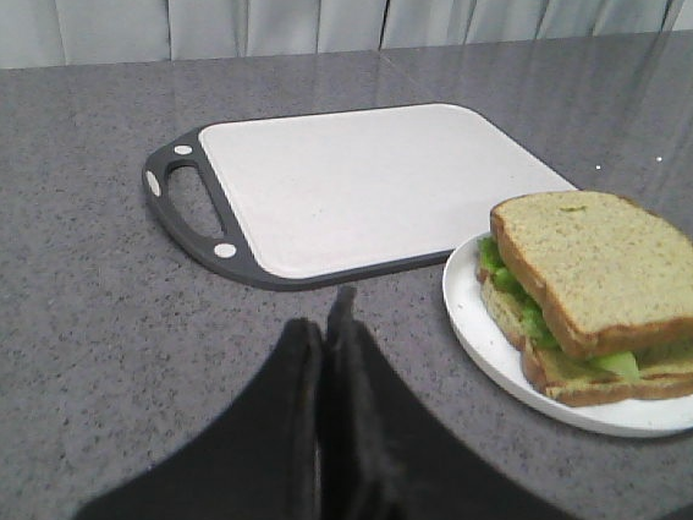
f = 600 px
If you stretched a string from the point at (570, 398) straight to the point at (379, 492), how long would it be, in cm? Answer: 29.5 cm
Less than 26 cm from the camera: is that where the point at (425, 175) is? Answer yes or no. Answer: no
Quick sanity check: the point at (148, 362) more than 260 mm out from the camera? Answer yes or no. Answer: yes
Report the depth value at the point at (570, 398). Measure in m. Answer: 0.335 m
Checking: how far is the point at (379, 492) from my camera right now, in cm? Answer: 6.9 cm
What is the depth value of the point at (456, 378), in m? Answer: 0.354 m
